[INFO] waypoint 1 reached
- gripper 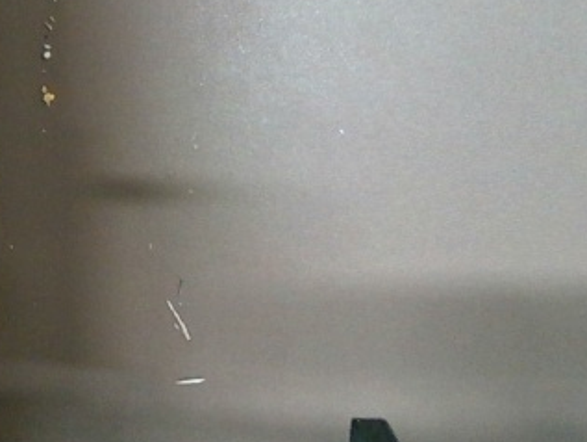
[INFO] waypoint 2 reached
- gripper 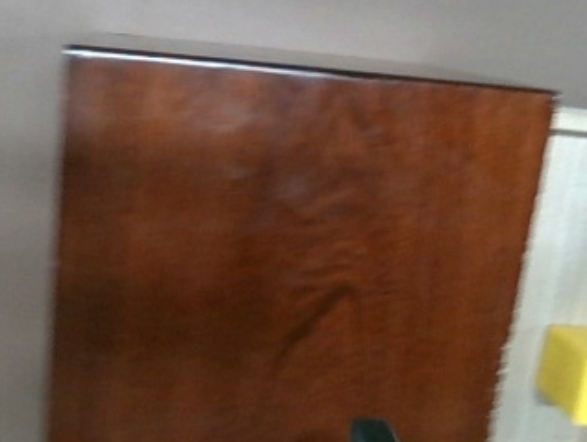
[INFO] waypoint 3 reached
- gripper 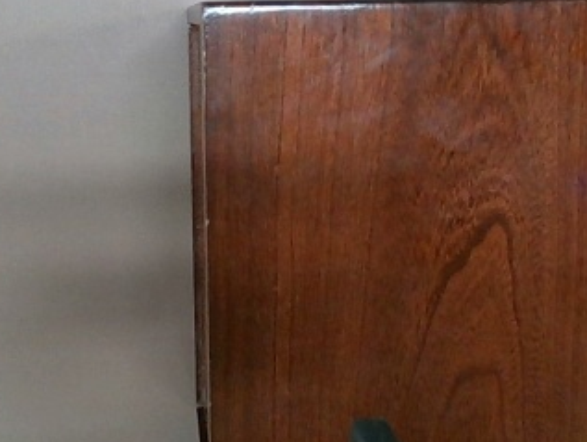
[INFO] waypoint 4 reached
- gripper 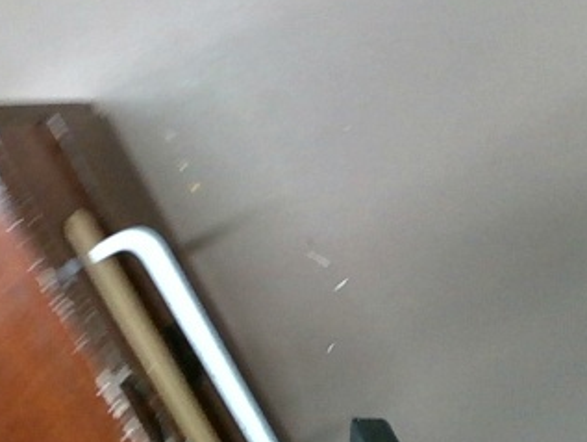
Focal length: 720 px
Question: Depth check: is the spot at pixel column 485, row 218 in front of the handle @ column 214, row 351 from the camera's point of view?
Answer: No.

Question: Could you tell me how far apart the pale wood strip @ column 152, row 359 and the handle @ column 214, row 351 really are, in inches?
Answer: 1.3 in.

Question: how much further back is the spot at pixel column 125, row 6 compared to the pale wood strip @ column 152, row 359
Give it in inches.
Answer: 5.0 in.

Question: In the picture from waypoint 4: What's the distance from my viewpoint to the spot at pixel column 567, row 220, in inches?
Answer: 20.3 in.

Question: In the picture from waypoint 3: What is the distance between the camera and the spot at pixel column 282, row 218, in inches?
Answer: 15.1 in.

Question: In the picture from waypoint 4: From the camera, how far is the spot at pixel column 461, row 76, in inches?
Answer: 19.7 in.

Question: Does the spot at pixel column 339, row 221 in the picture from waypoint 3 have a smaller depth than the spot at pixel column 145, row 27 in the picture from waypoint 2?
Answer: Yes.

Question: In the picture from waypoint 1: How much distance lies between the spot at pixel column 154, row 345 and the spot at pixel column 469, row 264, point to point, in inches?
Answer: 4.8 in.

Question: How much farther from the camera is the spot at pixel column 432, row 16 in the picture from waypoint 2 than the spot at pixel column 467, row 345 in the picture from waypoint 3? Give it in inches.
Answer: 6.2 in.

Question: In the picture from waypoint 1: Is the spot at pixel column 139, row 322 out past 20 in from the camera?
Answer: No.

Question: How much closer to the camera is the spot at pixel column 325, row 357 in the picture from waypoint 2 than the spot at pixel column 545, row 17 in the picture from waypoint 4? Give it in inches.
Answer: 3.3 in.

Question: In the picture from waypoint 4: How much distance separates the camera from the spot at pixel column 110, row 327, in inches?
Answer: 13.6 in.

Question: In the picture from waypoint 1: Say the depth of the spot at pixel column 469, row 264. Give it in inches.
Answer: 10.4 in.

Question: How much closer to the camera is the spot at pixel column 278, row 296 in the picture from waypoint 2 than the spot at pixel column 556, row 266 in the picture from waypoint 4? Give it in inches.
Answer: 5.1 in.

